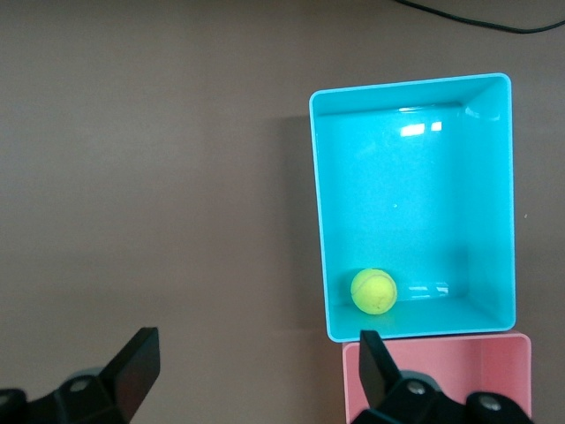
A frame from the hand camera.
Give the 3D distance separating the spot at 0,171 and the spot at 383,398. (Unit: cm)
Best guess: 67.0 centimeters.
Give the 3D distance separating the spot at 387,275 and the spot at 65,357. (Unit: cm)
Best guess: 54.5 centimeters.
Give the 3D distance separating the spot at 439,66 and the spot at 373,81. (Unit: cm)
Best guess: 9.7 centimeters.
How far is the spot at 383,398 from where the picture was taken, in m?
Its depth is about 0.103 meters.
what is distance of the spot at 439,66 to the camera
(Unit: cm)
49.9 centimeters, roughly.
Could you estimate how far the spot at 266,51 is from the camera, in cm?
Depth: 50.8 centimeters.
